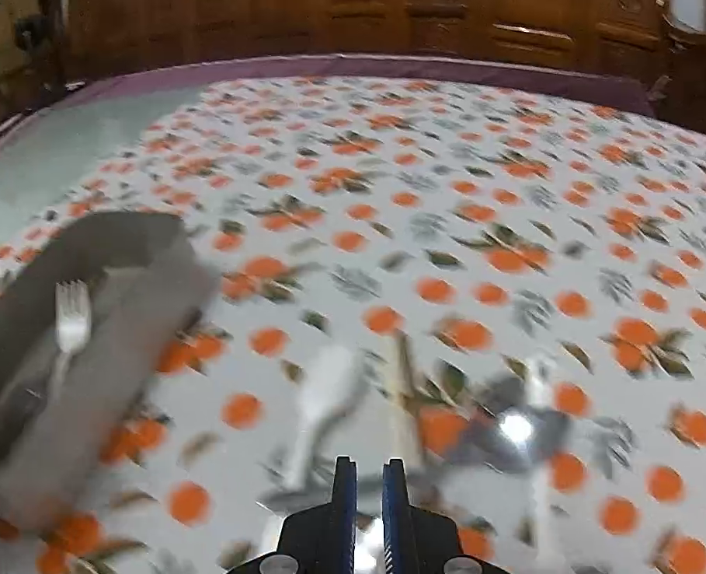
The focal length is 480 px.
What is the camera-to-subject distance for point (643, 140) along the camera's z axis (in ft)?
1.539

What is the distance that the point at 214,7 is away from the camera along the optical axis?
1.321 metres

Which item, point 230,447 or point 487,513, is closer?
point 487,513

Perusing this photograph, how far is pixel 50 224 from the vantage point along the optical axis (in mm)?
439

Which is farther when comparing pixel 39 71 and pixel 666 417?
pixel 39 71

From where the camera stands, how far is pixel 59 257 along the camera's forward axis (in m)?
0.309

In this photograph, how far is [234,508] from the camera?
7.77 inches

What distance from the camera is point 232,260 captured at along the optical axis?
0.339m

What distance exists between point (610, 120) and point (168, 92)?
68.5cm

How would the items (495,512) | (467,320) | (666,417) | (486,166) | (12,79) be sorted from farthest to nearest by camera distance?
(12,79) → (486,166) → (467,320) → (666,417) → (495,512)

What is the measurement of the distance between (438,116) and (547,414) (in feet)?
1.291

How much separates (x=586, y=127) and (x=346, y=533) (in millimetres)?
543

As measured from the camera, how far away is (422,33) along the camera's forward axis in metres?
1.144

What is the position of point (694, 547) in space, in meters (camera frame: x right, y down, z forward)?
(0.158, 0.112, 0.153)

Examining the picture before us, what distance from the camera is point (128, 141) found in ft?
1.904

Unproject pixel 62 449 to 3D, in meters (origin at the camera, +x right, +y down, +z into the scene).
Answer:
(-0.143, 0.073, 0.192)

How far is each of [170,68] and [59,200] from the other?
3.913 feet
